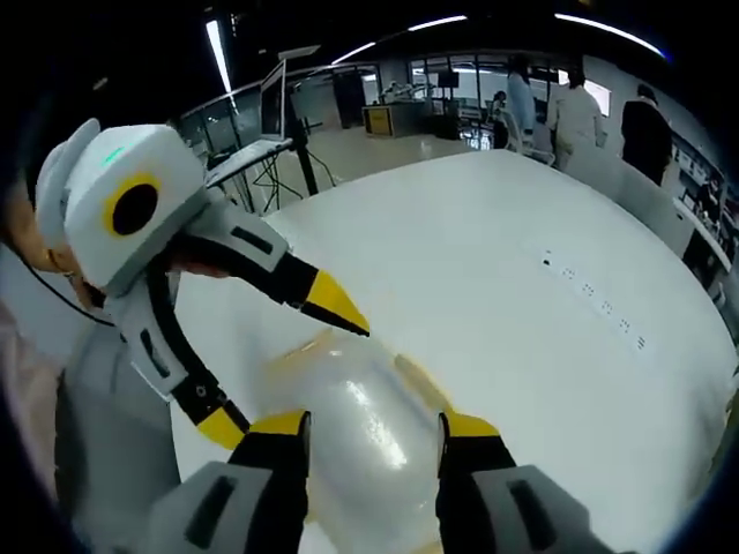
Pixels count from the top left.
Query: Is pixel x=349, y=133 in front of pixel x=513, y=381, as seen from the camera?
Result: No.
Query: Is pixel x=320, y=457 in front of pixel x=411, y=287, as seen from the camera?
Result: Yes.
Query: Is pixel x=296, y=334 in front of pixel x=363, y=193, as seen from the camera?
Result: Yes.
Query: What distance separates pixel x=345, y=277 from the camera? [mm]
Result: 343 mm.
